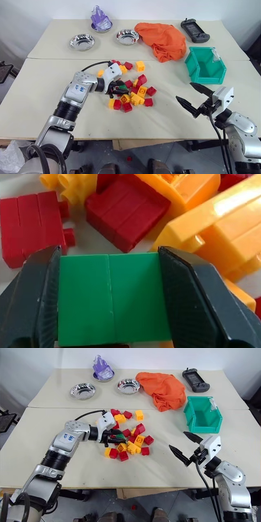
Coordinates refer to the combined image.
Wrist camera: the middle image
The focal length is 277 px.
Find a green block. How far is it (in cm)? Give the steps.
Pixel: (115, 294)
Edge pixels: (110, 254), (114, 343)
Span in the image = sqrt((114 - 110)^2 + (343 - 254)^2) = 89 px
Real span: about 3.1 cm
Distance from the camera = focal length * real span / span in the image = 277 * 3.1 / 89 = 9.6 cm
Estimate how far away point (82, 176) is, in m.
0.120
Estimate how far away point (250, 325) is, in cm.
6.2
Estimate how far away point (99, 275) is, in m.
0.099
